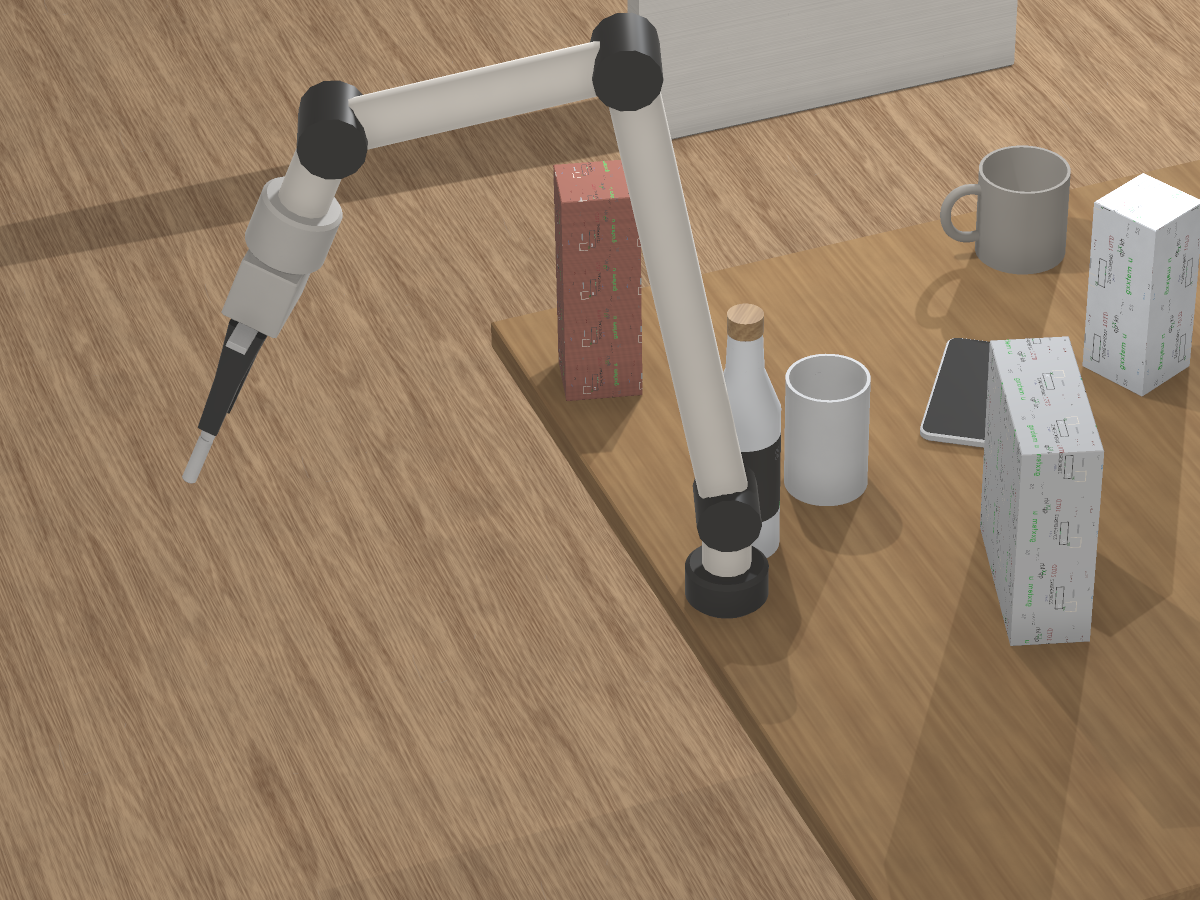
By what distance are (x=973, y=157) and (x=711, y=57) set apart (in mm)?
364

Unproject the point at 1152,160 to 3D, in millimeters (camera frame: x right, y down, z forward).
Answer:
(714, -374, 4922)

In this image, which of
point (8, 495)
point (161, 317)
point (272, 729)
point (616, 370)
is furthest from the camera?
point (161, 317)

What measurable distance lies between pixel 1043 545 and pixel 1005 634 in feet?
0.346

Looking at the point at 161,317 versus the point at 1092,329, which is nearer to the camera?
the point at 1092,329

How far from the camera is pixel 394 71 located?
16.856ft

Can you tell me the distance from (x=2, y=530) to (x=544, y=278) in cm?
79.1

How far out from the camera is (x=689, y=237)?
293.4 centimetres

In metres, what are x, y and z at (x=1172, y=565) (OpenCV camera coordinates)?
(0.477, 0.096, 3.175)

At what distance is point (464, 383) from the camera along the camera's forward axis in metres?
4.538

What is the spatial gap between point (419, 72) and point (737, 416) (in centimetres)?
211.7

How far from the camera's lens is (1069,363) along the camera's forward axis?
10.107 ft

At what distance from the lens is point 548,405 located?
3.378 metres

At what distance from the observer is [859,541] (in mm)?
3209

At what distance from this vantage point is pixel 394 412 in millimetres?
4492

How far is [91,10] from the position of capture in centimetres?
528.7

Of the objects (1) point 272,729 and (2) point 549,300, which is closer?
(1) point 272,729
